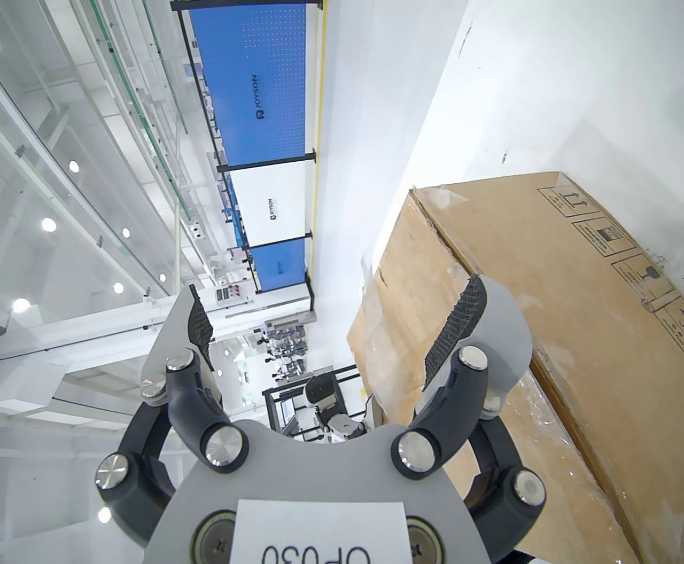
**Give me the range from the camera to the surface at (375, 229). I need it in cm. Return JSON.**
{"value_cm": 200.6}

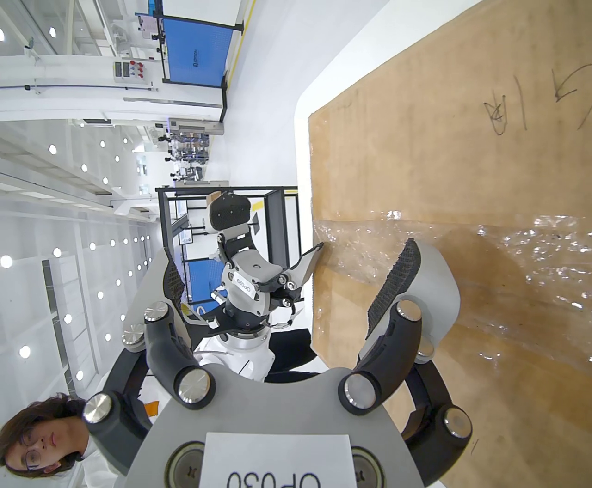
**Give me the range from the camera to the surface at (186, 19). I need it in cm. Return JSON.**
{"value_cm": 264.4}

